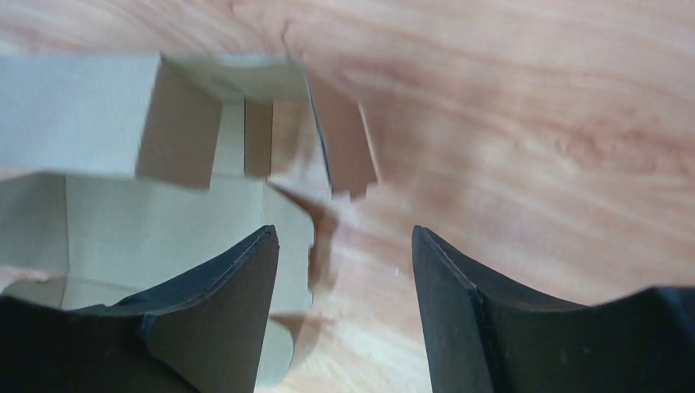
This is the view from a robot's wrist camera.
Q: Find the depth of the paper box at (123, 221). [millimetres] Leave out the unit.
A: 261
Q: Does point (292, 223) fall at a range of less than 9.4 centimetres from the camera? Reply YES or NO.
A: NO.
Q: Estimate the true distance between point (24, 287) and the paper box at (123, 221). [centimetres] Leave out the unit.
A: 10.3
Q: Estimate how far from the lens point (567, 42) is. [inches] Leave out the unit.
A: 7.0
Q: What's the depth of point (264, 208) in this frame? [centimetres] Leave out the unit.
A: 23.1
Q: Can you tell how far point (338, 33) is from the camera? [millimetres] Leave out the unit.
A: 205
